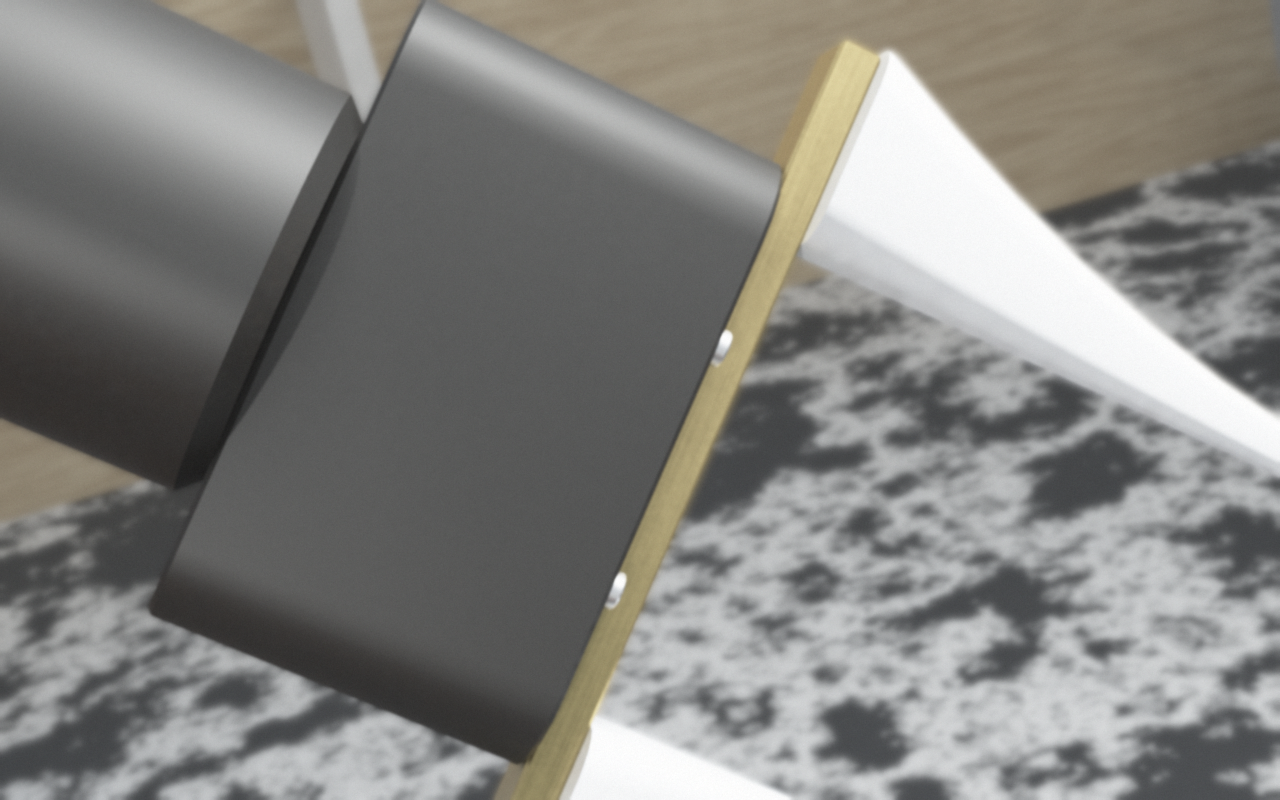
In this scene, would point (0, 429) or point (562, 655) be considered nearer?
point (562, 655)

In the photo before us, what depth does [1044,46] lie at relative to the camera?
3.471 metres

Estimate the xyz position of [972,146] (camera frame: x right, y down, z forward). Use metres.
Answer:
(0.632, -0.482, 3.494)

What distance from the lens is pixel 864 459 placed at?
2.613 metres

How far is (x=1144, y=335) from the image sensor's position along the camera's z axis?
252 mm

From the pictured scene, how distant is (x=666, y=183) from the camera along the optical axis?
233 mm

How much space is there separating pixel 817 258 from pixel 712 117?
3159 millimetres

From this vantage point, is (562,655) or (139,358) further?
(562,655)

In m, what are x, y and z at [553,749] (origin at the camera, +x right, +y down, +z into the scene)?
(-0.011, 0.045, 0.238)

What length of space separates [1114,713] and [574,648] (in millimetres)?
1706

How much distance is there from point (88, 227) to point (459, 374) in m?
0.048

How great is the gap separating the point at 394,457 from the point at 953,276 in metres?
0.077

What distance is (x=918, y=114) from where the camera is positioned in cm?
24.0

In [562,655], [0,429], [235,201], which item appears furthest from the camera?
[0,429]

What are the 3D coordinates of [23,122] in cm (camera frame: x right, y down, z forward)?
(-6.9, -3.1, 20.5)

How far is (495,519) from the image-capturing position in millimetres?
230

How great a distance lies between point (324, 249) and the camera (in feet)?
0.740

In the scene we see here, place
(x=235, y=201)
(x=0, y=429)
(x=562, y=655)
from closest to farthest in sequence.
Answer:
(x=235, y=201) < (x=562, y=655) < (x=0, y=429)

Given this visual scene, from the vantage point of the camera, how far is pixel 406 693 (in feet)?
0.759

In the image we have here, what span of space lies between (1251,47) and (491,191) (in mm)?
3608

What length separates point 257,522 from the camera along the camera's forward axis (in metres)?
0.225

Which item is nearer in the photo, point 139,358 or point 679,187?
point 139,358

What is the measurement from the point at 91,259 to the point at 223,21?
306.1cm
